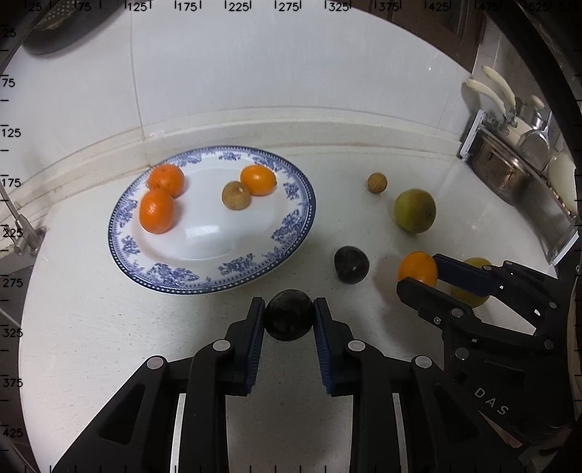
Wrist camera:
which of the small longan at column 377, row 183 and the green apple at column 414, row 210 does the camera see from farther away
The small longan.
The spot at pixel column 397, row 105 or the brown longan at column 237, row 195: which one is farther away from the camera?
The spot at pixel column 397, row 105.
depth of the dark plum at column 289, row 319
4.1 inches.
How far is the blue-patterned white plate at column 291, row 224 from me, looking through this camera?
7.7 inches.
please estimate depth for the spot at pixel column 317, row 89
10.5 inches.
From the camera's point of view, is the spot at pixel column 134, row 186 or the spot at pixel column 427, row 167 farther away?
The spot at pixel column 427, row 167.
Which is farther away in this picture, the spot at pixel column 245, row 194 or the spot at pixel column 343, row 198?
The spot at pixel column 343, row 198.
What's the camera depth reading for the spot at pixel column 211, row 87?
8.7 inches.
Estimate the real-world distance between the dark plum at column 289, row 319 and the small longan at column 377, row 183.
8.3 inches.
